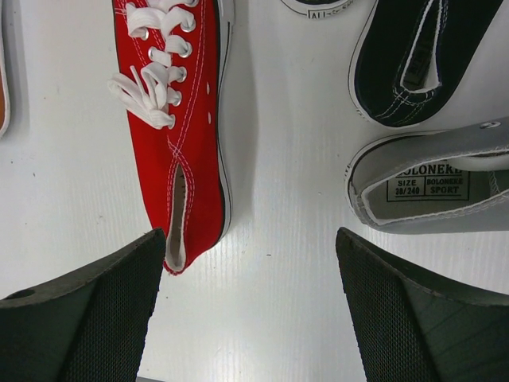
- Which direction, right or left in the image, do you nudge the red shoe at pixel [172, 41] to move it nearer the grey sneaker at pixel [435, 182]?
- Right.
- If I exchange the positions of the red shoe and the grey sneaker at pixel [435, 182], which way does the grey sneaker at pixel [435, 182] travel in this photo, left or right?
- Left.
- Would the black sneaker at pixel [417, 45] be cut away before the middle if you cropped the photo bit by bit from its left side?
- No.
- If this photo were flipped upside down, would the red shoe appear above the grey sneaker at pixel [435, 182]?
- No.
